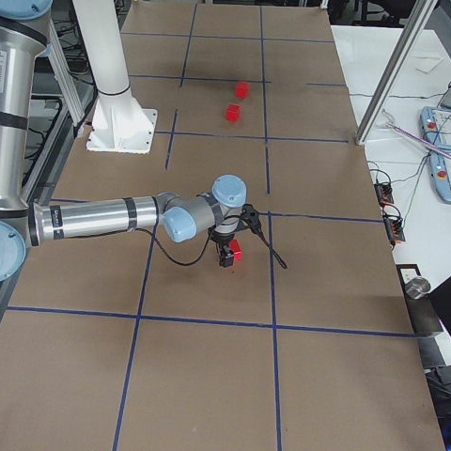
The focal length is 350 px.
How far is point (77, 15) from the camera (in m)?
1.067
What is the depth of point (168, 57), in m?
1.818
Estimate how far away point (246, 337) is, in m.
0.988
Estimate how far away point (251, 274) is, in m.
1.098
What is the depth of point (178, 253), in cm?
114.4
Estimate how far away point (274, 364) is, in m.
0.950
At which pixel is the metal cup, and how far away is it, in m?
(416, 287), 1.086 m
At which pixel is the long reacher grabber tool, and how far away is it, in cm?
(412, 135), 162.0 cm
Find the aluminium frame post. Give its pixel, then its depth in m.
(418, 16), 1.023 m
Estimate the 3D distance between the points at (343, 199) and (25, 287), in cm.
112.1
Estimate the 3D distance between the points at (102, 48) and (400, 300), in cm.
122.9
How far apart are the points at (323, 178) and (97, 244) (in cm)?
87.3
